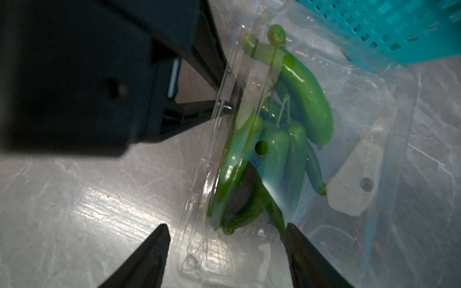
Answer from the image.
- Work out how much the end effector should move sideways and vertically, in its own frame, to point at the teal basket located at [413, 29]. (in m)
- Move 0.147 m to the right and 0.104 m up.
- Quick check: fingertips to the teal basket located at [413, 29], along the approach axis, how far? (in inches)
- 3.5 in forward.
